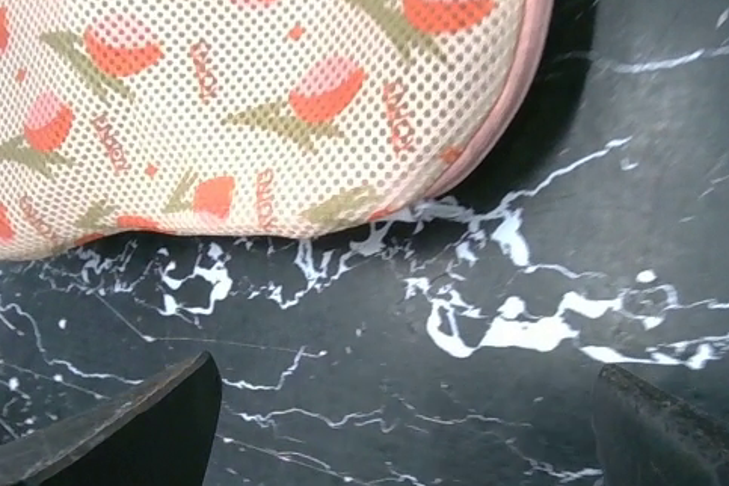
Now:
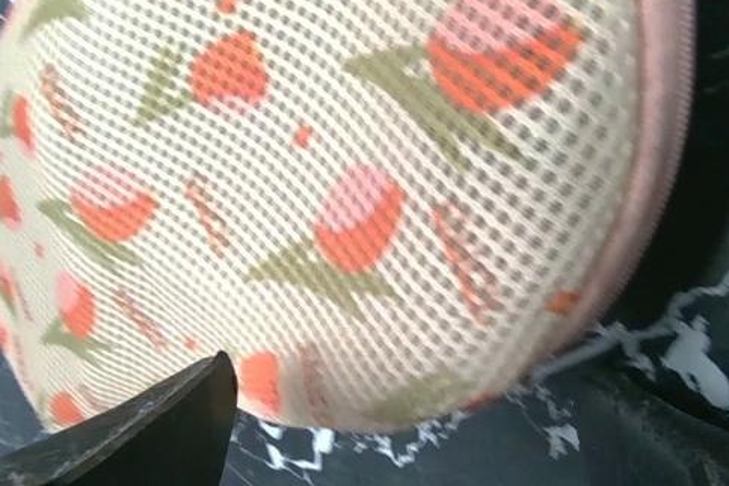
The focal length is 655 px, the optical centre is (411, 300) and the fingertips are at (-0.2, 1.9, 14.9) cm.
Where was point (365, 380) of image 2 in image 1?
[308, 191]
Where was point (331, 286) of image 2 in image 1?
[294, 131]
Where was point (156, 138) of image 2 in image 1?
[177, 7]
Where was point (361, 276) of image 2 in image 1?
[320, 125]
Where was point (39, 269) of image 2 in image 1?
[14, 91]
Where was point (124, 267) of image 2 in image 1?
[115, 98]
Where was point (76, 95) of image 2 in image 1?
out of view
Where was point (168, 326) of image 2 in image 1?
[135, 154]
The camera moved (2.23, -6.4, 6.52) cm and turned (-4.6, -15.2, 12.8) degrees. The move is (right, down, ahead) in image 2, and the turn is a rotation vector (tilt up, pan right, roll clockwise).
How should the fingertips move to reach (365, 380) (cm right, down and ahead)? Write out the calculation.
Match in image 1: (308, 191)
Lens distortion: small
Without the rotation = (308, 191) rotated by (4.6, 15.2, -12.8) degrees = (454, 144)
Shift in y = 144 - 380 = -236 px
Pixels from centre = 144 - 300 = -156 px
Depth = (focal length * move down - pixels from centre * move ahead) / shift = (655 * (-6.4) - (-156) * 6.52) / (-236) = (-4192 - (-1017.12)) / (-236) = -3174.88 / (-236) = 13.5 cm
Right of the camera = (x - centre x) * depth / focal length = (365 - 411) * 13.5 / 655 = -0.9 cm
Down from the camera = (y - centre y) * depth / focal length = (380 - 300) * 13.5 / 655 = 1.6 cm
Offset = (right, down, depth) - fingertips = (-0.9, 1.6, 13.5) - (-0.2, 1.9, 14.9) = (-0.7, -0.3, -1.4) cm
Between the fingers? maybe
